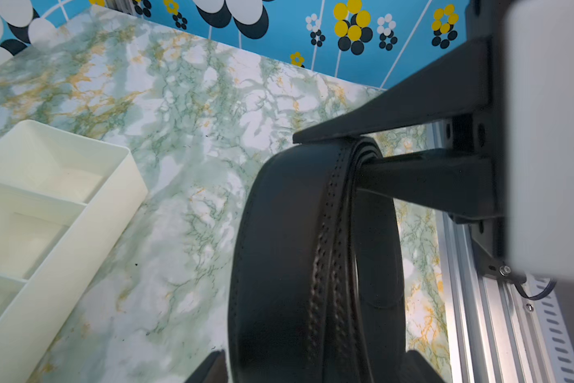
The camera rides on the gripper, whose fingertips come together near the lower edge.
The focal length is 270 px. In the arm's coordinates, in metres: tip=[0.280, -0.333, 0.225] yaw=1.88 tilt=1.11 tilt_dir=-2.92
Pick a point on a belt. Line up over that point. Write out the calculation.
Belt: pixel (315, 305)
Where the gripper would land: (307, 366)
Error right in the image ~ 0.000 m
Error up in the image ~ 0.015 m
Image right, in the arm's axes = (cos(yaw), sin(yaw)) = (cos(1.88), sin(1.88)) = (-0.304, 0.953)
Image up, in the arm's axes = (-sin(yaw), cos(yaw)) = (-0.953, -0.304)
Move = error right * image right + error up * image up = 0.000 * (-0.304, 0.953) + 0.015 * (-0.953, -0.304) = (-0.014, -0.005) m
Target = tip + move = (0.280, -0.333) + (-0.014, -0.005) = (0.266, -0.338) m
Length of the move = sqrt((-0.014)**2 + (-0.005)**2) = 0.015 m
Lined up before moving (within 0.02 m)? 0.015 < 0.02, so yes
